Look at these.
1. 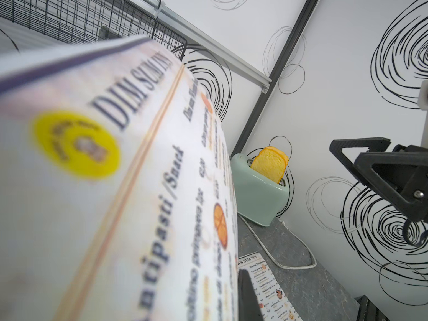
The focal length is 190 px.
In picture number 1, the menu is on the right.
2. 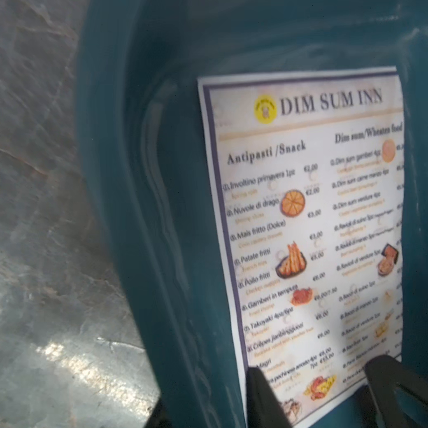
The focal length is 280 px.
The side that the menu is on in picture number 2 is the right.
